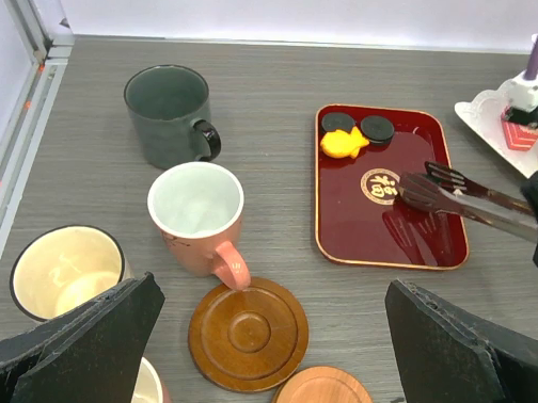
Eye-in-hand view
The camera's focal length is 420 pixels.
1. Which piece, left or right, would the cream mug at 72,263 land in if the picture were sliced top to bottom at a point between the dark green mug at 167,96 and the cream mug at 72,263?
left
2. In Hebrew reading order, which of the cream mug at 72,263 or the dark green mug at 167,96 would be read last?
the cream mug
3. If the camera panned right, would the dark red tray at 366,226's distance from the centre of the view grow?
no
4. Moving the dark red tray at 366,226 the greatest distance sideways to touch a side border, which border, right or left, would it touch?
left
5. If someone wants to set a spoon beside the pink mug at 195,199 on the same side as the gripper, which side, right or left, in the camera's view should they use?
right
